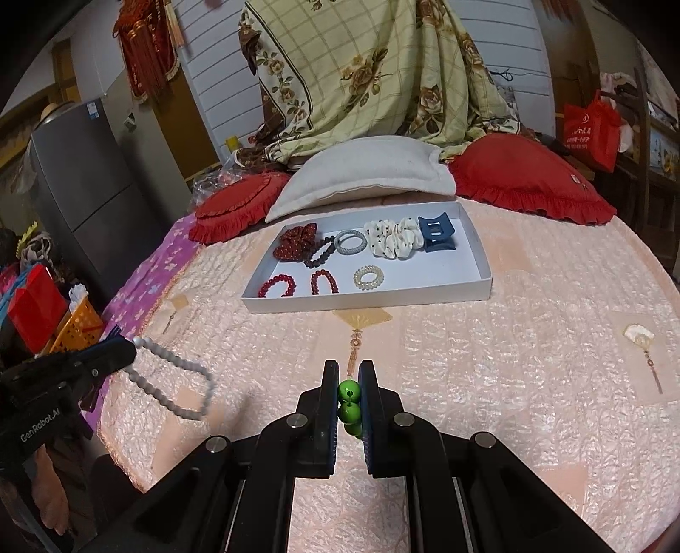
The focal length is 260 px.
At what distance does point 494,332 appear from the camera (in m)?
0.25

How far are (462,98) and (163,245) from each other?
4.054 feet

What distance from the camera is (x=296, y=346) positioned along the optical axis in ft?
1.02

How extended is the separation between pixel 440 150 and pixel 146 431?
0.94m

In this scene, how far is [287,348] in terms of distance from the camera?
31.1 cm

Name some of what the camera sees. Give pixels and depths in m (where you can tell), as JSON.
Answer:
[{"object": "white bead bracelet", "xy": [179, 379]}, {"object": "white tray", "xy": [483, 279]}, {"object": "blue hair clip", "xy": [437, 234], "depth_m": 0.371}]

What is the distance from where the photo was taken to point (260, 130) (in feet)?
3.07

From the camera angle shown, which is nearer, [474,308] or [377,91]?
[474,308]

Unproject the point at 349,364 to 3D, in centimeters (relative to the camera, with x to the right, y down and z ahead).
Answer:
(0.8, 6.6, 27.4)

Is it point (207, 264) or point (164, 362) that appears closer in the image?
point (164, 362)

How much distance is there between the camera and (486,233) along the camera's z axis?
1.205ft

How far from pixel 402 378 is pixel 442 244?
0.697 feet

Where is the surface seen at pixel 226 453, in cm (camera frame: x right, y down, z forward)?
(-3.2, 4.1, 5.8)

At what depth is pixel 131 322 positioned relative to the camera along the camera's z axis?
19.41 inches

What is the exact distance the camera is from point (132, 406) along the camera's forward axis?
0.30m

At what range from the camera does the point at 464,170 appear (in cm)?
48.9

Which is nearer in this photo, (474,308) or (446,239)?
(474,308)

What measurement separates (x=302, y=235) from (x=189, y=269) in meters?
0.34
